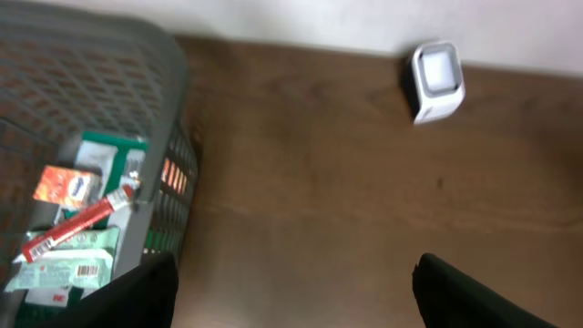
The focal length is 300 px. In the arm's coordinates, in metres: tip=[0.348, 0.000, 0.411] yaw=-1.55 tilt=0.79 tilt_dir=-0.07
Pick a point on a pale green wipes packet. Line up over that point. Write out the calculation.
Pale green wipes packet: pixel (77, 268)
Where the gripper would land: (269, 265)
Error right in the image ≈ -0.269 m
Error up in the image ≈ -0.007 m
Image right, in the arm's axes = (cos(yaw), sin(yaw)) = (cos(-1.55), sin(-1.55)) = (0.021, -1.000)
Image up, in the arm's axes = (-sin(yaw), cos(yaw)) = (1.000, 0.021)
Move = error right × image right + error up × image up = -0.269 × (0.021, -1.000) + (-0.007) × (1.000, 0.021) = (-0.013, 0.269) m
Goal = tip + move = (0.348, 0.000) + (-0.013, 0.269) = (0.335, 0.269) m
Distance to move = √((-0.013)² + 0.269²) = 0.269 m
Lined up to begin with (within 0.02 m)? 0.269 ≥ 0.02, so no
